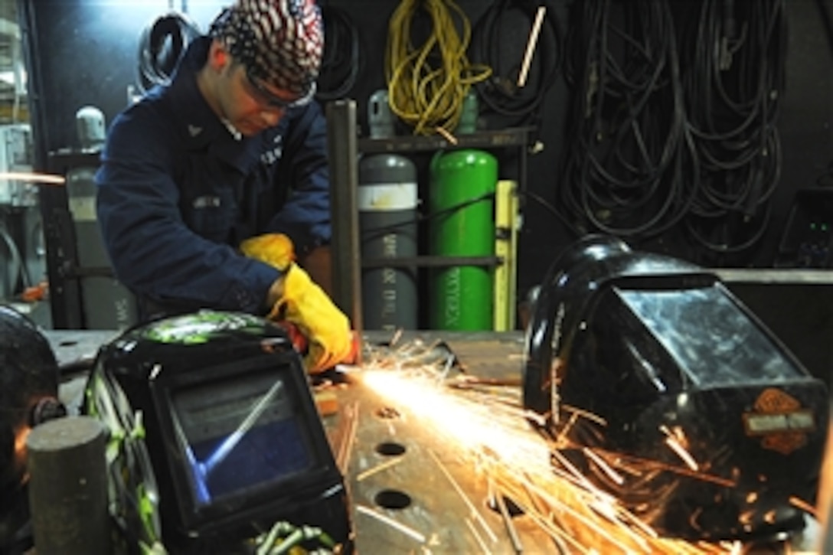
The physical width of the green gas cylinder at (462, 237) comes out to 0.8 ft.
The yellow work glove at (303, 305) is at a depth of 4.2 ft.
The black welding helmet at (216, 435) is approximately 0.9 ft in width.
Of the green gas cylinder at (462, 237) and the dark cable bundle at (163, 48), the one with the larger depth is the green gas cylinder.
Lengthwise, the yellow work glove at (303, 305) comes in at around 0.9 ft.
